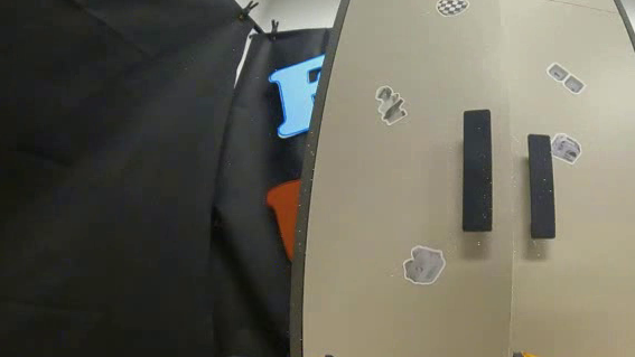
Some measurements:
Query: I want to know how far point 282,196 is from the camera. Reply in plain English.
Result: I'd say 44.4 inches.
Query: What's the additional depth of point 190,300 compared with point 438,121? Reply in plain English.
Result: The gap is 21.1 inches.
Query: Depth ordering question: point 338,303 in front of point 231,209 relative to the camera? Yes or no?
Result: Yes.
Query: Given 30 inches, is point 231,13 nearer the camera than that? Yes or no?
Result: No.
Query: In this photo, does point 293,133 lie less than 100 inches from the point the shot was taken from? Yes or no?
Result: Yes.
